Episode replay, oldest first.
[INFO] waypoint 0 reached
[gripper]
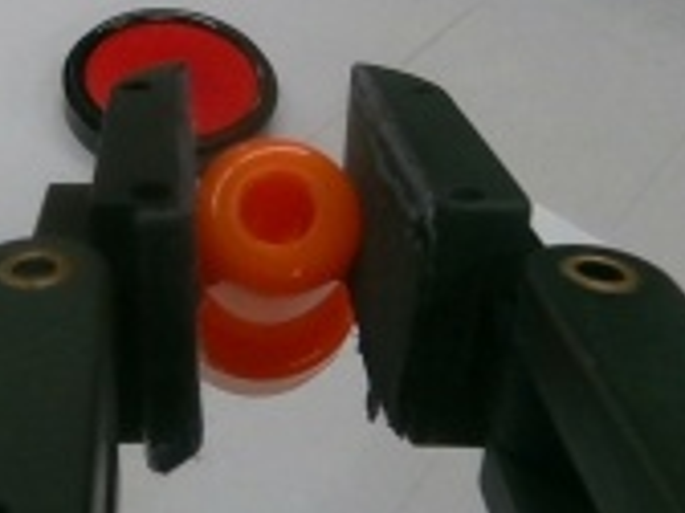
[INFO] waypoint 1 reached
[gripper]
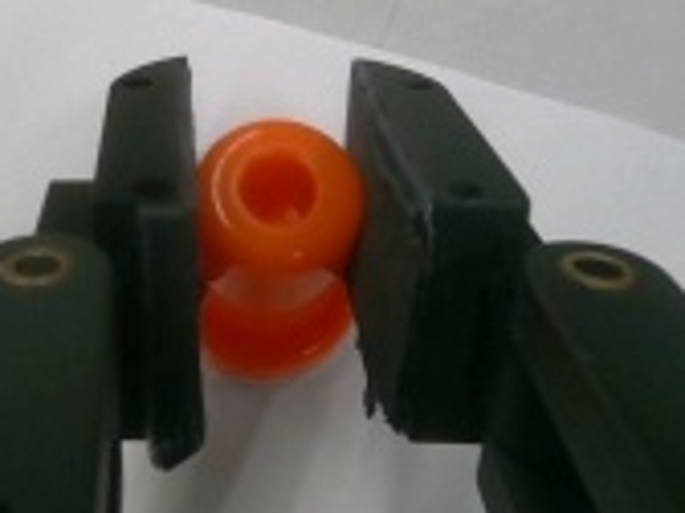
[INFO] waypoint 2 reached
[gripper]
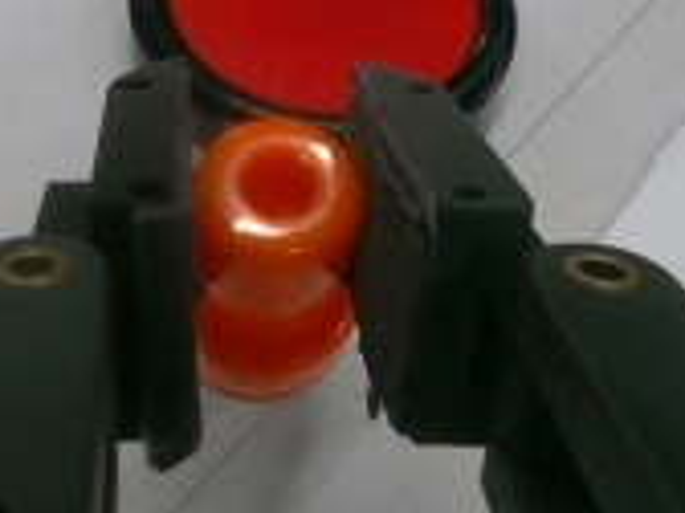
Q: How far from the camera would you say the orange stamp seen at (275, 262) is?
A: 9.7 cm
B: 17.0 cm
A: A
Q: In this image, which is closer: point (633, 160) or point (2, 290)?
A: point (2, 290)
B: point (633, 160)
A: A
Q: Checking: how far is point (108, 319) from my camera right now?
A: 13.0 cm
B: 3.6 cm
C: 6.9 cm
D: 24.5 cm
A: C
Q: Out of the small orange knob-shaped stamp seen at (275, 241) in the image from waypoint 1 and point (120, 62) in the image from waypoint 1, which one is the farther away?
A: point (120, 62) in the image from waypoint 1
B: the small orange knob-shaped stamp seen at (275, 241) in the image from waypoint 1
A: A
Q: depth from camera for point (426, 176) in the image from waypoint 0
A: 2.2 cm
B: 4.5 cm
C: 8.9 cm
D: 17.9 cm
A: C
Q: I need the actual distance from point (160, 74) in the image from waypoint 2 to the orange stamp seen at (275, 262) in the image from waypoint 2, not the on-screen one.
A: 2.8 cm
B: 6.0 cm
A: A
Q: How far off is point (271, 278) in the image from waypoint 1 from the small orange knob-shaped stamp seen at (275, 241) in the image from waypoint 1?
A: 0.5 cm.
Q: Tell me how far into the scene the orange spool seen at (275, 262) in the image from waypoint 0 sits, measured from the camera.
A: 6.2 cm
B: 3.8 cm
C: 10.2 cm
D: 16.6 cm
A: C
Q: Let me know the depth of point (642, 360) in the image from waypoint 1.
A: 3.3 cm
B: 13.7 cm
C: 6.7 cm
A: C
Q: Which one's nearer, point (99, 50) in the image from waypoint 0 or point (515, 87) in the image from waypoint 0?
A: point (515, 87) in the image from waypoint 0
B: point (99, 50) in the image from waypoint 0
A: B
